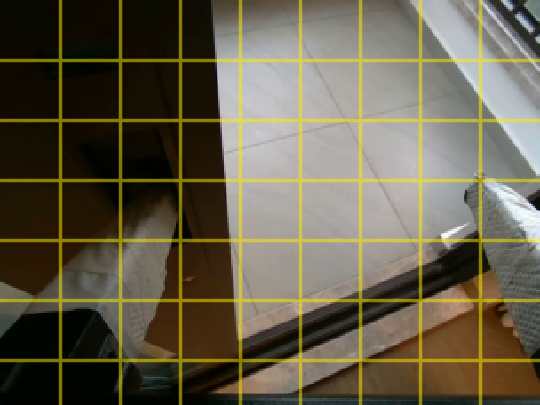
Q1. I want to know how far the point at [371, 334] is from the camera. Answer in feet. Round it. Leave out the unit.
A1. 4

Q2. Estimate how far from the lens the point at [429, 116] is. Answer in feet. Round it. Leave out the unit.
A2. 5

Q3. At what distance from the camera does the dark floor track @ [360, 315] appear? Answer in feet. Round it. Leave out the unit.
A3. 4

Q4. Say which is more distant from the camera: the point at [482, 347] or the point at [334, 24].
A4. point at [334, 24]

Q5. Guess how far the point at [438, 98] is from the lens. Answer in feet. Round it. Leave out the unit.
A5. 5

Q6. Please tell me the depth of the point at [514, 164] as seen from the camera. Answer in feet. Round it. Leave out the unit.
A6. 5

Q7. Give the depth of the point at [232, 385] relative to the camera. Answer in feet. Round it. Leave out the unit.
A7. 3

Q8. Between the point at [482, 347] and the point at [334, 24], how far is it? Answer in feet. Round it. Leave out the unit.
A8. 5

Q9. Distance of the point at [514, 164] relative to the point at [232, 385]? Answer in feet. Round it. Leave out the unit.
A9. 5

